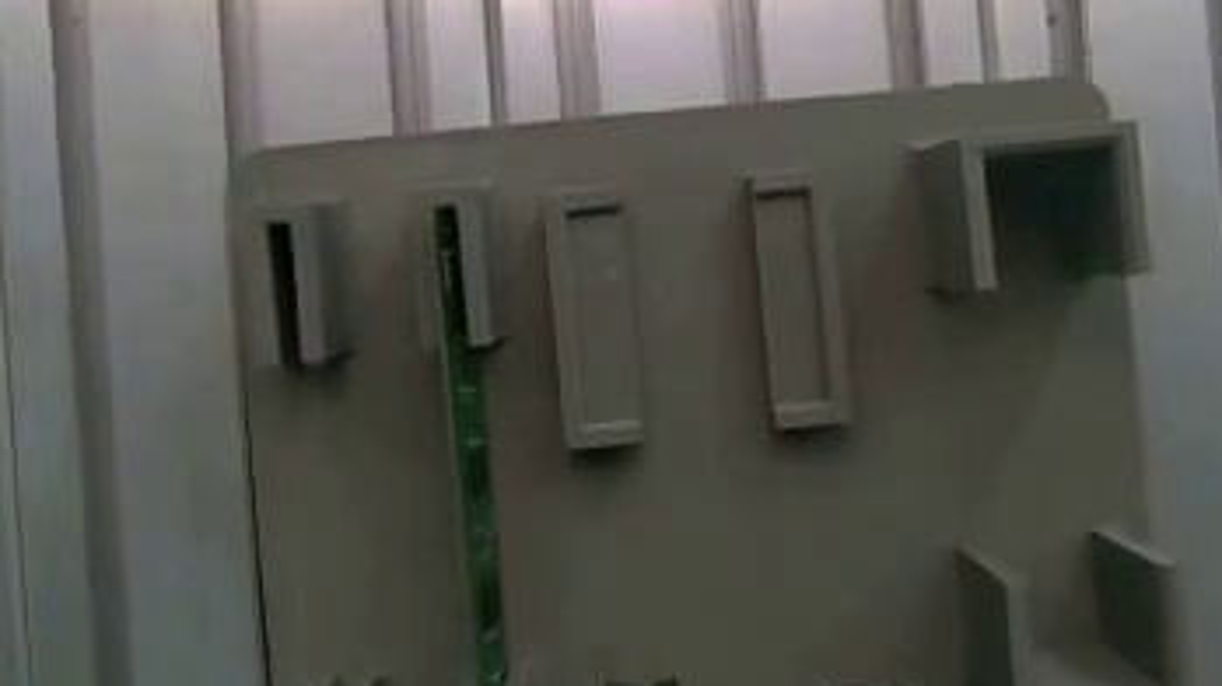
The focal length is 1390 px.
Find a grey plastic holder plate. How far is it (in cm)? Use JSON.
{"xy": [807, 344], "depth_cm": 31.5}
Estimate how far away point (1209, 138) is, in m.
0.337
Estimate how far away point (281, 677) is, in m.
0.319
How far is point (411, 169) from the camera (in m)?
0.322
